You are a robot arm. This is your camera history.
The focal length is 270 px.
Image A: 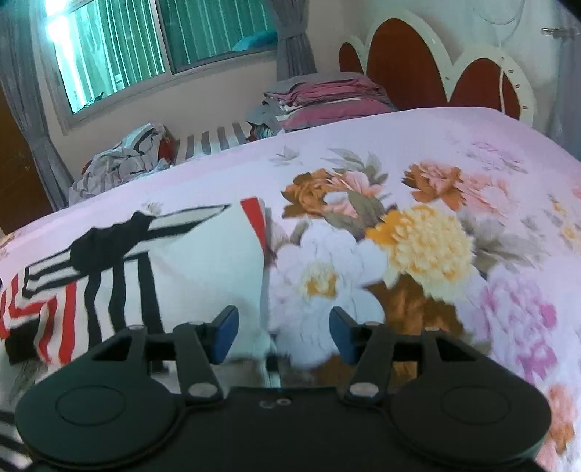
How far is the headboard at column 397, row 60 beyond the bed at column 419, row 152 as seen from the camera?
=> ~62.6 centimetres
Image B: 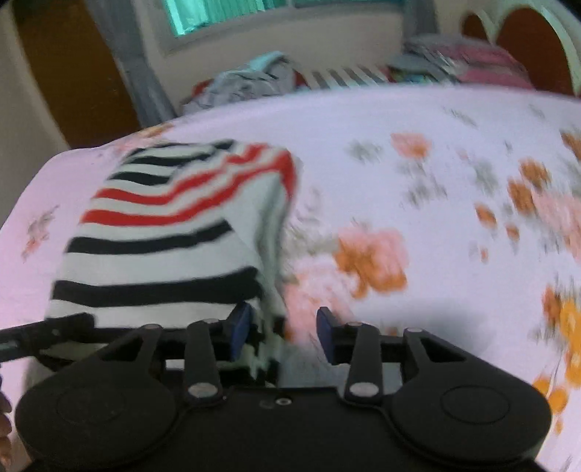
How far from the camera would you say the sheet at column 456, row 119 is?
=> ~30.6 centimetres
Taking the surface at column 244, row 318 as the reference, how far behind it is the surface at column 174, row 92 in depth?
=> ~140.6 centimetres
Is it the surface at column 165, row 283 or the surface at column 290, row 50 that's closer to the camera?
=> the surface at column 165, row 283
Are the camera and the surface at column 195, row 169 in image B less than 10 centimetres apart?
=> no
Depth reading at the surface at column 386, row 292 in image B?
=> ~17.6 centimetres
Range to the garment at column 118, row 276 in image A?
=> ~26.1 centimetres
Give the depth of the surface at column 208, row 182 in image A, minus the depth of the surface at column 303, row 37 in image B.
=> -94.0 centimetres
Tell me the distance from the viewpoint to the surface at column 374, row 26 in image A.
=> ~103.8 centimetres
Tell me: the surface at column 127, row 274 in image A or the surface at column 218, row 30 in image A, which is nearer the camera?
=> the surface at column 127, row 274 in image A
